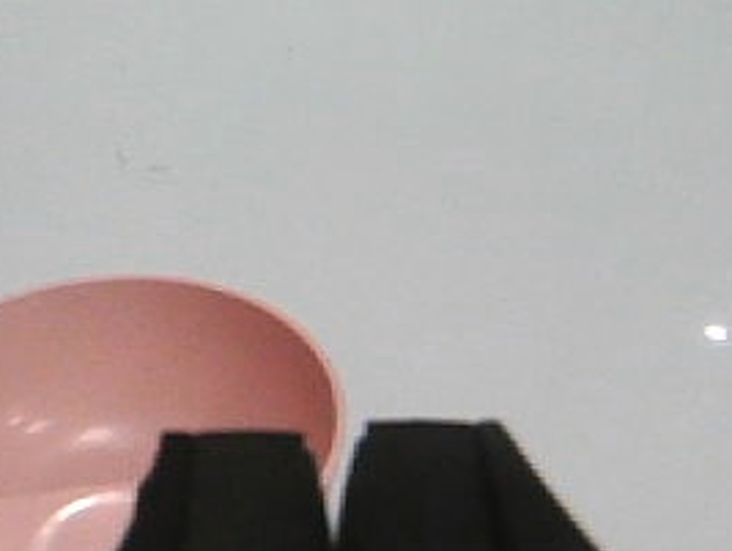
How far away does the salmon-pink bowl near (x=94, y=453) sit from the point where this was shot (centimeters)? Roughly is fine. 42 cm
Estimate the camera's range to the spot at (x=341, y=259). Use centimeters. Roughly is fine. 54 cm
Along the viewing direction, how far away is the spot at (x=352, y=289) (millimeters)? 519 mm
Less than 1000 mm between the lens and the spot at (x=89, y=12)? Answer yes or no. Yes
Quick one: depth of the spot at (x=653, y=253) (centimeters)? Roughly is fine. 54 cm
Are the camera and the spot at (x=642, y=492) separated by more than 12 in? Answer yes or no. Yes
